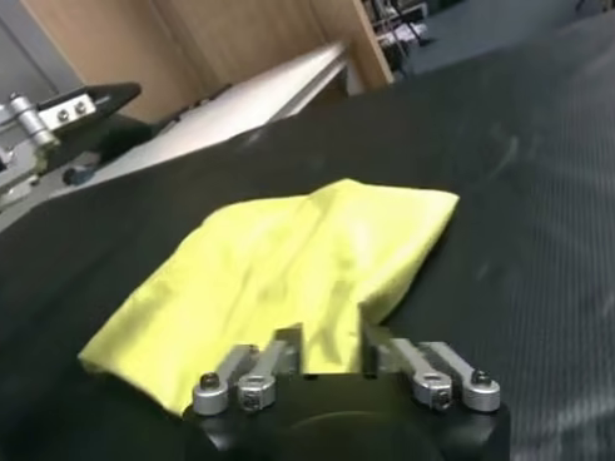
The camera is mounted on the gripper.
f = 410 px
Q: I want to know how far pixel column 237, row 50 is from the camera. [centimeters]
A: 161.2 centimeters
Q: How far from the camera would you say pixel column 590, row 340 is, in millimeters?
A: 175 millimeters
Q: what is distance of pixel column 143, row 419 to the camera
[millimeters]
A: 280 millimeters
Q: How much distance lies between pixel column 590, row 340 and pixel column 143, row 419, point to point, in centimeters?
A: 27.1 centimeters
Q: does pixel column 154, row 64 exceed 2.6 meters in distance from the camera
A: nope
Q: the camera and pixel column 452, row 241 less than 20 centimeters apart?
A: nope
